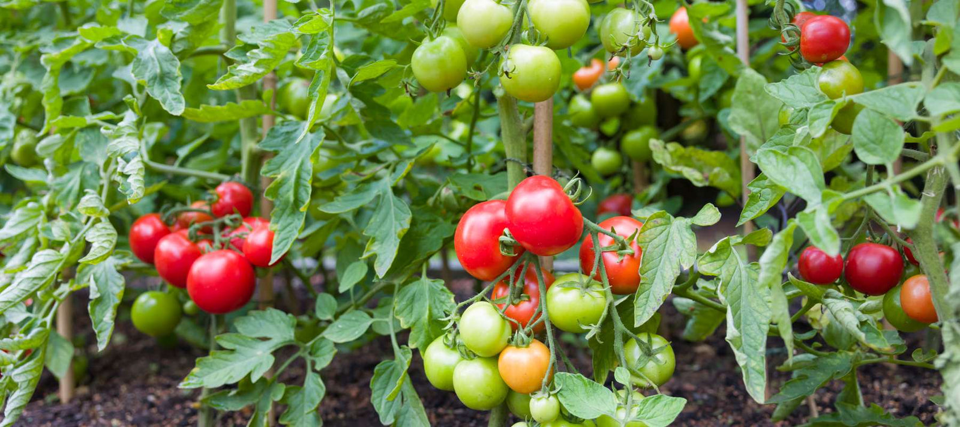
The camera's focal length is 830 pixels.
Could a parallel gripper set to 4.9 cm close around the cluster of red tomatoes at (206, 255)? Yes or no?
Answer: no
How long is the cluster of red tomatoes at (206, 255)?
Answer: about 16.9 cm
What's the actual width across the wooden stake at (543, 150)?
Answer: about 1.7 cm
